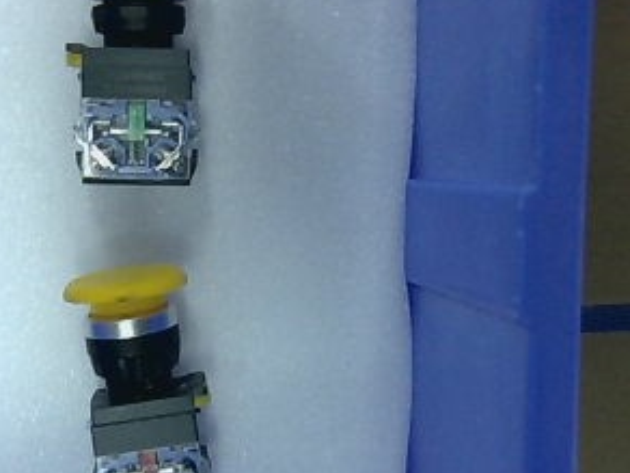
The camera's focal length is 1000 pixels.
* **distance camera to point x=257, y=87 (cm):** 32.6
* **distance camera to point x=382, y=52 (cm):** 33.0
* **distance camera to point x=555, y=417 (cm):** 22.9
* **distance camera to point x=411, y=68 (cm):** 33.1
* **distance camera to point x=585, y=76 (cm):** 22.6
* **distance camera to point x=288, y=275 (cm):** 33.1
